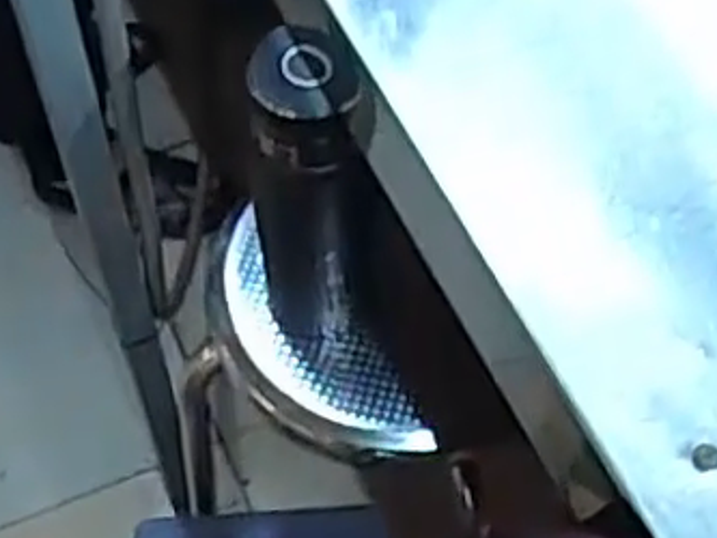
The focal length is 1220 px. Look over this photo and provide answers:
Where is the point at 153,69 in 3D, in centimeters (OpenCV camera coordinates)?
(-27.3, -26.6, 162.5)

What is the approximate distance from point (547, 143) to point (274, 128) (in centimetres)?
18.3

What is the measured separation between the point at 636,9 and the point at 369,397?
1.111 feet

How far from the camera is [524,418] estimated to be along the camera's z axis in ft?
1.79

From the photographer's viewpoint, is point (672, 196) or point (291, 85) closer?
point (672, 196)

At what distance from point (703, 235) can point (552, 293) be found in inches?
2.87

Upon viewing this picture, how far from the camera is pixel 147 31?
5.265ft

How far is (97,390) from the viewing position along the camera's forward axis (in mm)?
1399

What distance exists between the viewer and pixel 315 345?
0.83 m

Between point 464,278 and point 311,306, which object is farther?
point 311,306

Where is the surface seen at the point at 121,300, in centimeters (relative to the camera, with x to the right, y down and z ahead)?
(-17.9, 2.4, 91.2)

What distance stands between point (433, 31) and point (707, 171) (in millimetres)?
145

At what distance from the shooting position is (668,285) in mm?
521

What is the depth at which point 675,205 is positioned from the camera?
1.780 ft

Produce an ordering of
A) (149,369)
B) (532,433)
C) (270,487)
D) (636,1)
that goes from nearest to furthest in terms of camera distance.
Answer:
(532,433) → (636,1) → (149,369) → (270,487)

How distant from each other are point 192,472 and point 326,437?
22.1cm

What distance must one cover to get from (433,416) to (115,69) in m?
0.30

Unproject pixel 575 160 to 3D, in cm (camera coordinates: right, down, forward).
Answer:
(9.8, -4.9, 55.8)

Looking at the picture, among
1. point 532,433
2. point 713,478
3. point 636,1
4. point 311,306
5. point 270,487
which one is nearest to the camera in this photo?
point 713,478

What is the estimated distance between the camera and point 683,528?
46.1cm

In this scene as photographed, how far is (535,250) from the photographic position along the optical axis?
532 millimetres

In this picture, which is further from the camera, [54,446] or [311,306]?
[54,446]

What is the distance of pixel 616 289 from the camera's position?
522 millimetres
